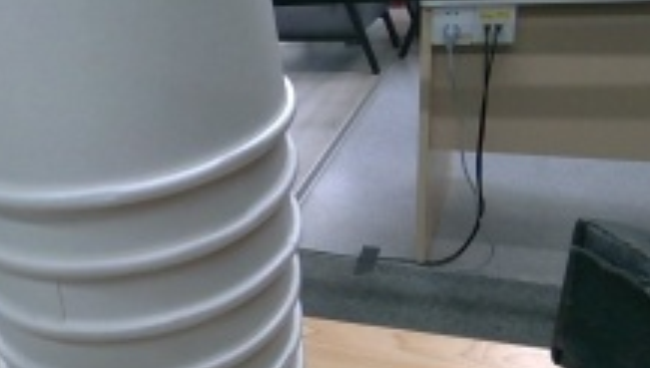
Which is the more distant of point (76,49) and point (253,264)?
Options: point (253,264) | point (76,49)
point (253,264)

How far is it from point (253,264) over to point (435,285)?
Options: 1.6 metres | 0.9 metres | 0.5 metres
1.6 metres

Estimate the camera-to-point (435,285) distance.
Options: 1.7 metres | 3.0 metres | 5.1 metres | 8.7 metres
1.7 metres

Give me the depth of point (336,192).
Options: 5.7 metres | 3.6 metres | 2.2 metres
2.2 metres

